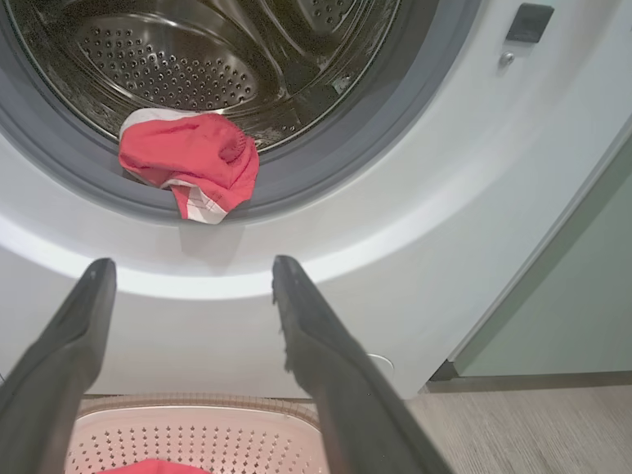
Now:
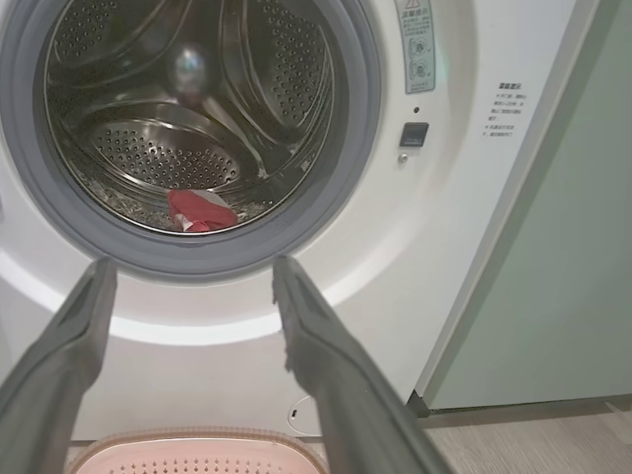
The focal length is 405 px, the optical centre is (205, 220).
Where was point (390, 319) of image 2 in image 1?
[441, 278]
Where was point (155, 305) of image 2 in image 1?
[147, 248]
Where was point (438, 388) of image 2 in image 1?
[476, 355]
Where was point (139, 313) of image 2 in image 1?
[126, 257]
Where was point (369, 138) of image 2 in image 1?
[465, 25]
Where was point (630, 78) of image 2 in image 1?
out of view
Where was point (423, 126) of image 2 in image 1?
[546, 11]
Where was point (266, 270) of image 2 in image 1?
[292, 210]
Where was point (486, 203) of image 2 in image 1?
[604, 134]
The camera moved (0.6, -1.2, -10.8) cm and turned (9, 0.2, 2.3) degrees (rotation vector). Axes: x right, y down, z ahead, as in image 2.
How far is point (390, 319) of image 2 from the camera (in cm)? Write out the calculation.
In image 1: (441, 278)
Lens distortion: small
With the camera's turn undone = (441, 278) rotated by (-9, -0.2, -2.3) degrees = (451, 335)
Parallax in x = 451 - 390 = 61 px
Pixels from centre = 451 - 205 = 246 px
Depth = (focal length * move right - pixels from centre * move ahead) / parallax = (405 * 0.6 - 246 * (-10.8)) / 61 = (243 - (-2656.8)) / 61 = 2899.8 / 61 = 47.5 cm
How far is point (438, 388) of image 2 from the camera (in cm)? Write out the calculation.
In image 1: (476, 355)
Lens distortion: small
With the camera's turn undone = (476, 355) rotated by (-9, -0.2, -2.3) degrees = (499, 418)
Parallax in x = 499 - 438 = 61 px
Pixels from centre = 499 - 205 = 294 px
Depth = (focal length * move right - pixels from centre * move ahead) / parallax = (405 * 0.6 - 294 * (-10.8)) / 61 = (243 - (-3175.2)) / 61 = 3418.2 / 61 = 56.0 cm
